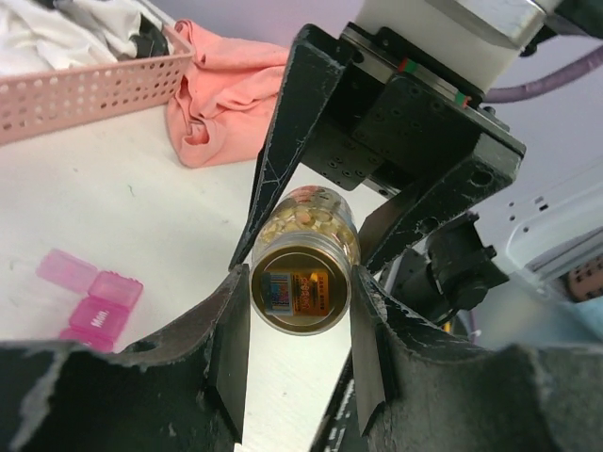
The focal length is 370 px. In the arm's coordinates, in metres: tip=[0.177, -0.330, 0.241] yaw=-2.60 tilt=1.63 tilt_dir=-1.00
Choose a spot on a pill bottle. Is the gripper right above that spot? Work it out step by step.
Pill bottle: at (306, 249)
Where the gripper would land: (301, 272)
Gap right in the image ≈ -0.005 m
Gap up in the image ≈ -0.003 m
Image right, in the arm's axes = (cos(yaw), sin(yaw)) = (cos(-2.60), sin(-2.60)) = (-0.857, -0.516)
Image up, in the arm's axes = (-sin(yaw), cos(yaw)) = (0.516, -0.857)
Move = gap right × image right + gap up × image up = -0.005 × (-0.857, -0.516) + (-0.003) × (0.516, -0.857) = (0.003, 0.005) m
Target = tip + move = (0.177, -0.330) + (0.003, 0.005) = (0.180, -0.325) m
Distance to move = √(0.003² + 0.005²) = 0.006 m
Lined up (within 0.02 m)? 0.006 < 0.02, so yes
